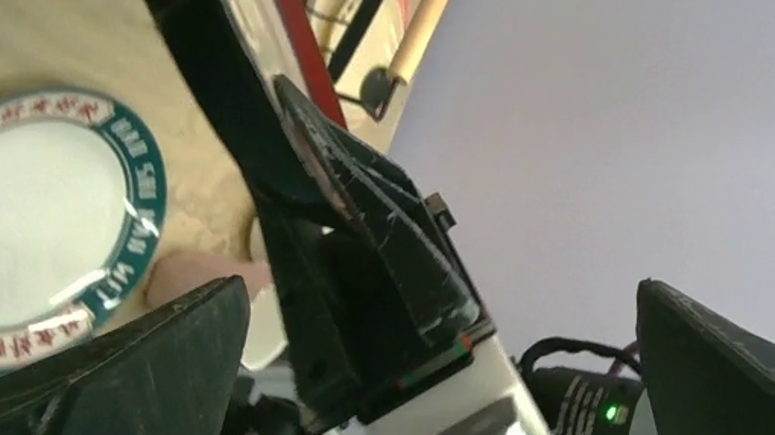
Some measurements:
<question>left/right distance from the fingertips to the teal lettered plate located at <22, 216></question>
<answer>11.5 in to the left.</answer>
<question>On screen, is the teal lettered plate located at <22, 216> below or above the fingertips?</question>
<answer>Above.</answer>
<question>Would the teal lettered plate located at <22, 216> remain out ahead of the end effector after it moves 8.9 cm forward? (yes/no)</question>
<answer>yes</answer>
